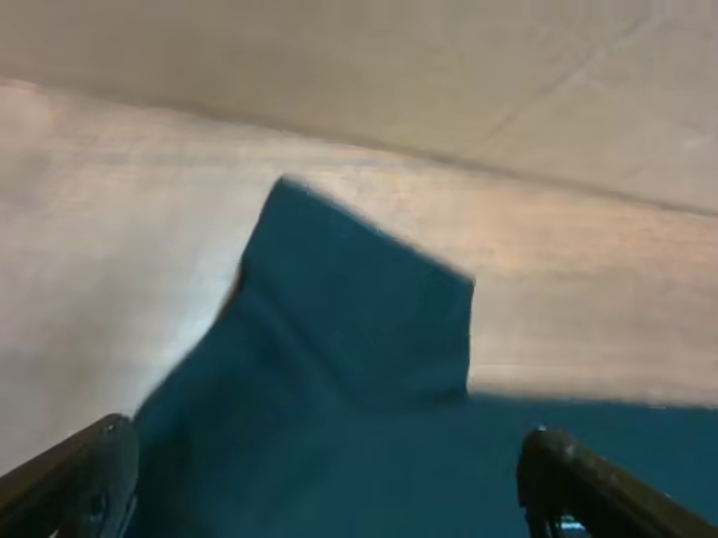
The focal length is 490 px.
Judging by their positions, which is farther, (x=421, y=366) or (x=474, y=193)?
(x=474, y=193)

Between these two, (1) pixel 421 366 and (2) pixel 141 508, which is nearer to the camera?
(2) pixel 141 508

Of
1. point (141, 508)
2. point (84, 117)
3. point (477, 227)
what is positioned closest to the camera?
point (141, 508)

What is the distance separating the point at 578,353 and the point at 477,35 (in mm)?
250

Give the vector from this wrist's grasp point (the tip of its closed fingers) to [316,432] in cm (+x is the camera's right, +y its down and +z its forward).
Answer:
(-2.0, 6.6, 20.2)

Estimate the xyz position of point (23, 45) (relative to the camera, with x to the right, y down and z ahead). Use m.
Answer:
(-0.186, -0.124, 0.256)

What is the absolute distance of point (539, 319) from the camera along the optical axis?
0.376m

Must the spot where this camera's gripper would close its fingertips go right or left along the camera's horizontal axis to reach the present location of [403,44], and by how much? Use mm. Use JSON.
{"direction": "right", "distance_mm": 29}

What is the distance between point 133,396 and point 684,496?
0.411 meters

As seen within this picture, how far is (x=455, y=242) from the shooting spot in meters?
0.365

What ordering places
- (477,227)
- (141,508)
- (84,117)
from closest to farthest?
(141,508)
(84,117)
(477,227)

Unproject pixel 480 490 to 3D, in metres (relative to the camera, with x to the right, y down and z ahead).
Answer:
(0.081, 0.148, 0.327)

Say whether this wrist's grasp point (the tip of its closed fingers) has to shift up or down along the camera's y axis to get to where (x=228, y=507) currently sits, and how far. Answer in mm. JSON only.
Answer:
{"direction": "down", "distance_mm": 101}

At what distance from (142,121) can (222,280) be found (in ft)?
0.373

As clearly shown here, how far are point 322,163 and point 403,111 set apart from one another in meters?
0.065

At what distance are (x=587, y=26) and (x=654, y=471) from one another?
0.328 metres

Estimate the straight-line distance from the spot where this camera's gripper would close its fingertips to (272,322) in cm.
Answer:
21.2

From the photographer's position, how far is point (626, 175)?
40.7 centimetres

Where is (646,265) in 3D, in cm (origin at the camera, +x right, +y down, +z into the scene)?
(24.8, -0.3, 43.0)

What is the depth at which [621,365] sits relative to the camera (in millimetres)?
394

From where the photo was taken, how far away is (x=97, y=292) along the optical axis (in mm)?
270

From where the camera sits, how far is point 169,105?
30.9cm

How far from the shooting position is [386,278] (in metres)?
0.337

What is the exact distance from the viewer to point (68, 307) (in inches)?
10.33

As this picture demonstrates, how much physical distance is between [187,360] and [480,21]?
0.796ft

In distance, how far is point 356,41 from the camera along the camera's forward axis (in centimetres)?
25.8
